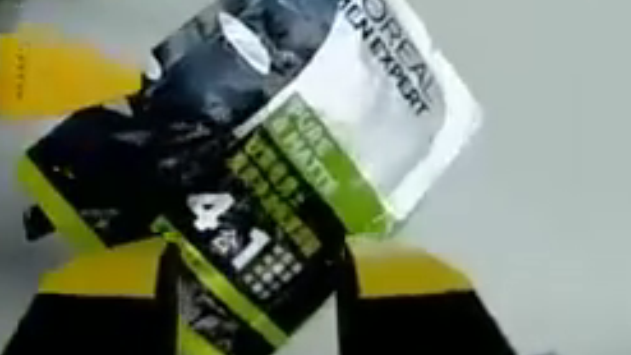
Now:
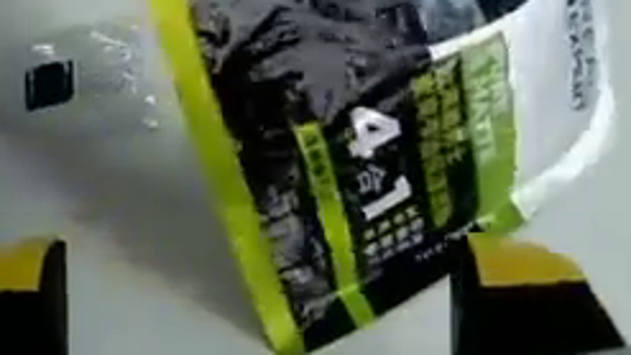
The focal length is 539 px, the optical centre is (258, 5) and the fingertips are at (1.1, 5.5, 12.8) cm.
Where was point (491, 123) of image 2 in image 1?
[321, 162]
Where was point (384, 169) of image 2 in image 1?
[234, 230]
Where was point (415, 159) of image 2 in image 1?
[261, 214]
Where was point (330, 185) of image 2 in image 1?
[195, 254]
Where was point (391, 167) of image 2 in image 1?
[240, 227]
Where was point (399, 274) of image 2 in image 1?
[297, 296]
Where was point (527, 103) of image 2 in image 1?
[353, 133]
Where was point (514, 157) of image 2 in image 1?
[361, 177]
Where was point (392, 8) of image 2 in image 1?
[183, 117]
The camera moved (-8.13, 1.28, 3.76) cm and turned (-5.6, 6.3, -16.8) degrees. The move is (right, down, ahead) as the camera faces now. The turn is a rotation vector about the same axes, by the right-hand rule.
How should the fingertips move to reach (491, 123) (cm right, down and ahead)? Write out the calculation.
Match in image 1: (321, 162)
Lens distortion: significant, but it mostly cancels in the depth
Without the rotation = (321, 162) rotated by (5.6, -6.3, 16.8) degrees = (222, 109)
Disparity in x = 222 - 491 = -269 px
Pixels from centre = 222 - 258 = -36 px
Depth = (focal length · move right - pixels from centre · move ahead) / disparity = (539 · (-8.13) - (-36) · 3.76) / (-269) = (-4382.07 - (-135.36)) / (-269) = -4246.71 / (-269) = 15.8 cm
Right of the camera ≈ 7.5 cm
Down from the camera ≈ 3.8 cm
From the fingertips = (right, down, depth) - fingertips = (7.5, 3.8, 15.8) - (1.1, 5.5, 12.8) = (6.4, -1.7, 3.0) cm
Would closing now pinch that exact spot? no
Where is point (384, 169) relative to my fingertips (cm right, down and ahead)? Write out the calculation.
Match in image 1: (234, 230)
Lens distortion: significant, but it mostly cancels in the depth
Without the rotation = (234, 230) rotated by (5.6, -6.3, 16.8) degrees = (121, 150)
Disparity in x = 121 - 384 = -263 px
Pixels from centre = 121 - 258 = -137 px
Depth = (focal length · move right - pixels from centre · move ahead) / disparity = (539 · (-8.13) - (-137) · 3.76) / (-263) = (-4382.07 - (-515.12)) / (-263) = -3866.95 / (-263) = 14.7 cm
Right of the camera ≈ 3.6 cm
Down from the camera ≈ 4.7 cm
From the fingertips = (right, down, depth) - fingertips = (3.6, 4.7, 14.7) - (1.1, 5.5, 12.8) = (2.5, -0.8, 1.9) cm
Would closing now pinch that exact spot? no
